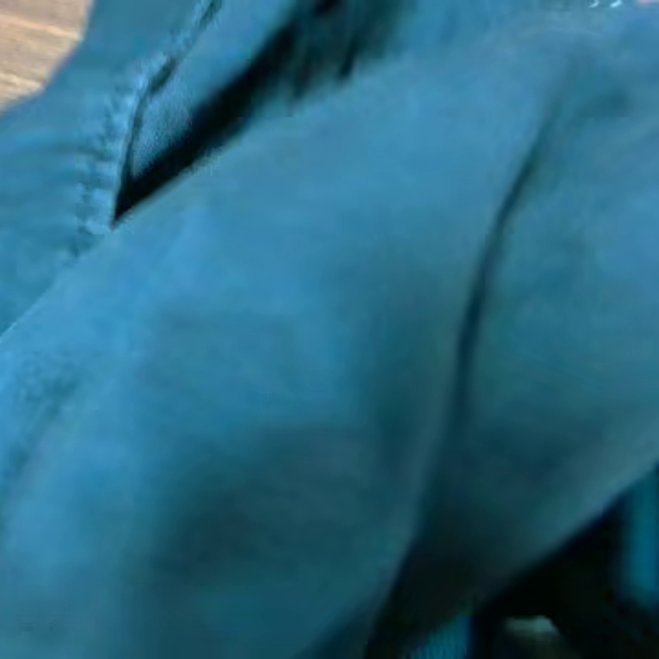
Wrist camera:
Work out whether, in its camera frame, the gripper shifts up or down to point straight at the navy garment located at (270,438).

up

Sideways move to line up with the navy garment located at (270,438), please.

0.4 centimeters to the right

